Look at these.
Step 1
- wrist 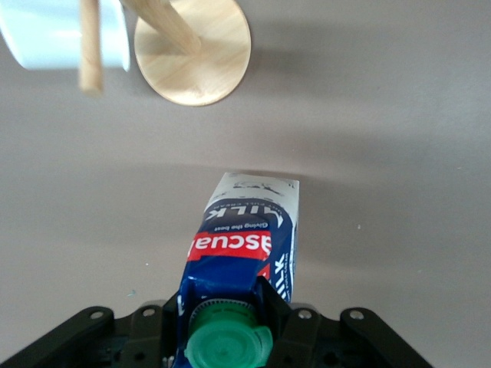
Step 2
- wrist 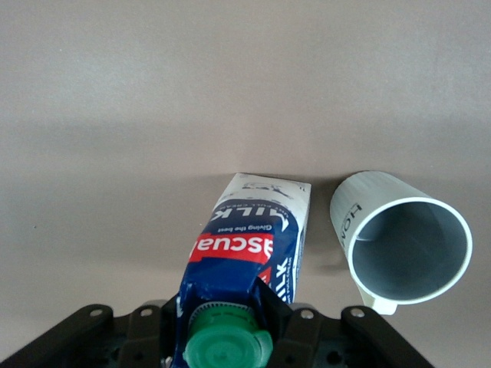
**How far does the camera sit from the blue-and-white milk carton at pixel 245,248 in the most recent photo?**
141 mm

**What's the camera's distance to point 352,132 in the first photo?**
338 mm

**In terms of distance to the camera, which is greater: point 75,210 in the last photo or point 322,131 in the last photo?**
point 75,210 in the last photo

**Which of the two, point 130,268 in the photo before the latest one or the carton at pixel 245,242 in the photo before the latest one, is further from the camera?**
point 130,268 in the photo before the latest one

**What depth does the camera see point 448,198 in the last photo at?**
286 mm

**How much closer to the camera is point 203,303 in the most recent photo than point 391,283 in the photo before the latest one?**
260 mm

